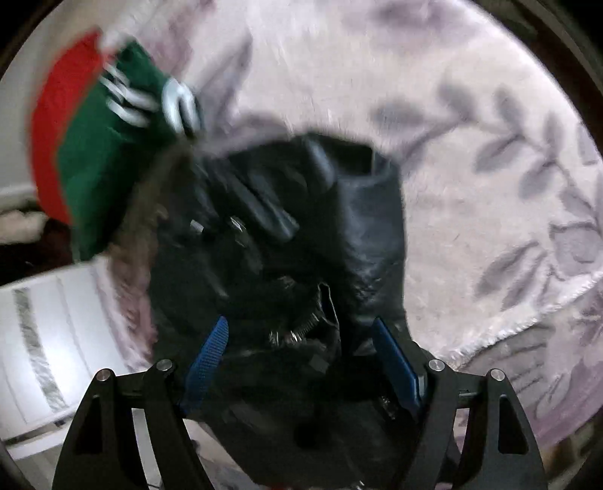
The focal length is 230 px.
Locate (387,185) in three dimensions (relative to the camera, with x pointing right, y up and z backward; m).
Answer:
(0.056, 0.046, -0.142)

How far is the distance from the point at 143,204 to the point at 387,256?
364 mm

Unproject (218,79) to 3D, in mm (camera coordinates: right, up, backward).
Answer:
(-99, 204, -199)

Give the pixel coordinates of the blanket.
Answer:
[490,189]

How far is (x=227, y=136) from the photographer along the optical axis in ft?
0.671

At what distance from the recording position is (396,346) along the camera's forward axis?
0.080 meters

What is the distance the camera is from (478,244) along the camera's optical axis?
0.125 metres

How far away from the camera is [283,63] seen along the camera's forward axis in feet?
0.528

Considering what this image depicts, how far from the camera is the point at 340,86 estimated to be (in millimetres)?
145

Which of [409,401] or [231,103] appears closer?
[409,401]

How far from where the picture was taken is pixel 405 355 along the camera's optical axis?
0.243 ft

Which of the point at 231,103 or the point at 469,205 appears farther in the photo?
the point at 231,103

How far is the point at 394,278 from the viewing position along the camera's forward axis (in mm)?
144

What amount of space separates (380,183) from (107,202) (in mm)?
364

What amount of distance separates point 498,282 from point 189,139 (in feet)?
1.134

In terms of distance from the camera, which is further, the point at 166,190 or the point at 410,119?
the point at 166,190

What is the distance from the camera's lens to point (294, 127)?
0.168 metres

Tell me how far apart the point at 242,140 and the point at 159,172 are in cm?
16.4
